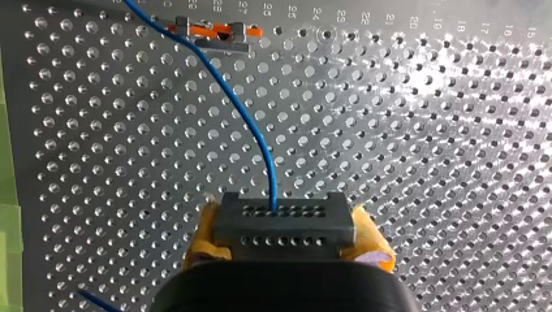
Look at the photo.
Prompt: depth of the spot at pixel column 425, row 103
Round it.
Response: Roughly 34 centimetres from the viewpoint.

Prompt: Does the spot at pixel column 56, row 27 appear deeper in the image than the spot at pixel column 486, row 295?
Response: no

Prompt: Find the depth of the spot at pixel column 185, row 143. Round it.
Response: 34 centimetres from the camera.

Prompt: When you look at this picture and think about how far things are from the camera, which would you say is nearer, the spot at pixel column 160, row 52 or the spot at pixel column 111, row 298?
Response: Looks like the spot at pixel column 160, row 52.

